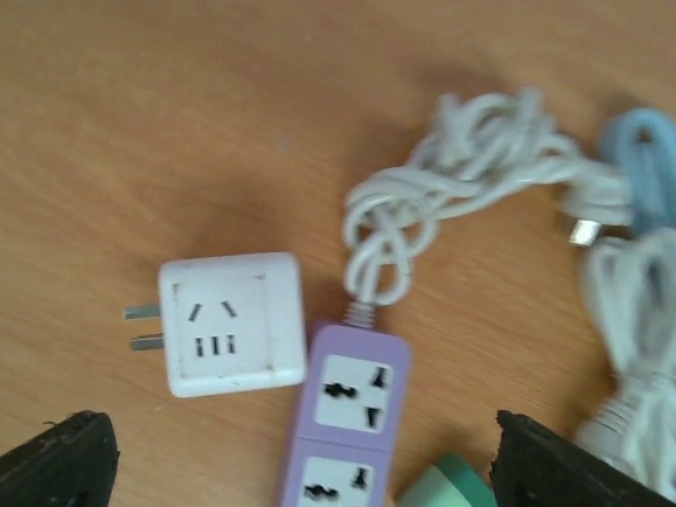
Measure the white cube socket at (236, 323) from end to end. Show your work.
Real size ≈ 5.8 cm
Edge pixels: (162, 330), (303, 317)
Size in the image = √((303 - 162)² + (330 - 317)²) = 142 px
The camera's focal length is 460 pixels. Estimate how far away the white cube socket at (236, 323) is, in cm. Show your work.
Distance from the camera = focal length × real size / size in the image = 460 × 5.8 / 142 = 18.8 cm
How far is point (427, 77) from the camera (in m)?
0.26
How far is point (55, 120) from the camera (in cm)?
23.5
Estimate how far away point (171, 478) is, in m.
0.24
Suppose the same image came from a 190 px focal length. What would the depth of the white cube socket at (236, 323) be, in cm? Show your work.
Distance from the camera = focal length × real size / size in the image = 190 × 5.8 / 142 = 7.8 cm
